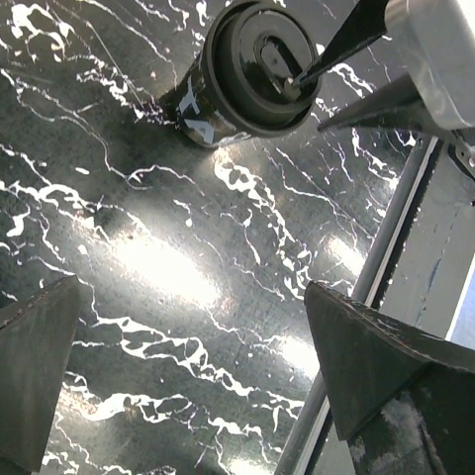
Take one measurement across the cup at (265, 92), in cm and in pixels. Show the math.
Actual size: about 8.2 cm
Opposite edges: (202, 49), (304, 119)
Size in pixels = sqrt((304 - 202)^2 + (119 - 49)^2) = 124 px
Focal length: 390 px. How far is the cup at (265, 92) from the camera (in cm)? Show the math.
Distance from the camera = focal length * actual size / size in pixels = 390 * 8.2 / 124 = 25.8 cm
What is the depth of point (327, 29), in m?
0.407
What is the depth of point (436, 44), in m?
0.094
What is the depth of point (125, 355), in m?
0.301
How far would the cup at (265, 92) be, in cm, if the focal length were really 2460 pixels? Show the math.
Distance from the camera = focal length * actual size / size in pixels = 2460 * 8.2 / 124 = 162.7 cm
